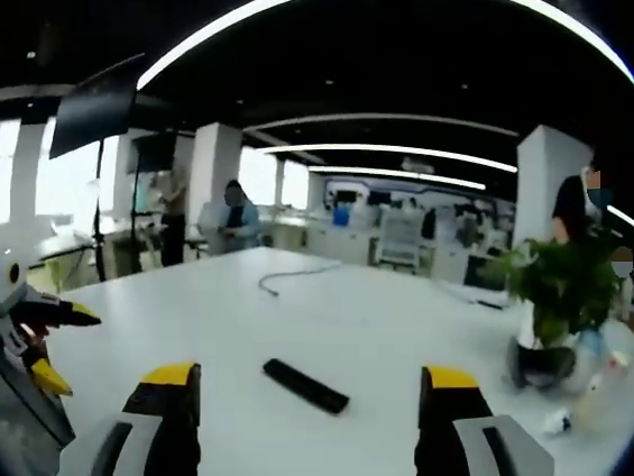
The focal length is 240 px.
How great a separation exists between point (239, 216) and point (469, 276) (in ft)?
8.915

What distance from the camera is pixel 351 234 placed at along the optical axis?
2.684m

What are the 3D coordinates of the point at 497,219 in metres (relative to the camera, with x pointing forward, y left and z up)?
(3.813, -3.685, 0.427)

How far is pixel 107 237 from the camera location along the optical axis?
4.886 ft

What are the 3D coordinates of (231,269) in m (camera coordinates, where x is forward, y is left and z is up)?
(0.877, 0.331, -0.123)

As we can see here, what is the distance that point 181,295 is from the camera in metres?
0.576

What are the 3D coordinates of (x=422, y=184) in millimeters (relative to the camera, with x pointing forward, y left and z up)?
(4999, -2427, 1242)

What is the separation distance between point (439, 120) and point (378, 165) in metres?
2.675

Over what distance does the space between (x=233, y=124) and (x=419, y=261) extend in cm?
353.6

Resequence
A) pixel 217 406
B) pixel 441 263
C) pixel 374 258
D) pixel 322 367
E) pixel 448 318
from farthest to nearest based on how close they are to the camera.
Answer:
pixel 374 258 > pixel 441 263 > pixel 448 318 > pixel 322 367 > pixel 217 406

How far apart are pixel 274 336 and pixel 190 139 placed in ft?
14.489

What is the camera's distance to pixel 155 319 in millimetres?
429

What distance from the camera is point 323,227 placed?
9.791 feet

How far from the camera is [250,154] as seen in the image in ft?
15.015

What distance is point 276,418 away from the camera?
24.8 cm

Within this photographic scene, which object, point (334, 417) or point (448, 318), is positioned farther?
point (448, 318)

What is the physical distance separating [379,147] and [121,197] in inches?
187.82

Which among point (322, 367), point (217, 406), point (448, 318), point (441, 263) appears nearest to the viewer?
point (217, 406)

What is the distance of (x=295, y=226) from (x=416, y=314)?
8.537 feet

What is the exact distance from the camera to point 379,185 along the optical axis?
5.284m

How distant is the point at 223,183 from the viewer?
11.700 ft

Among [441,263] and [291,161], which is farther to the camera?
[291,161]

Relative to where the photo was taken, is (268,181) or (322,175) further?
(322,175)
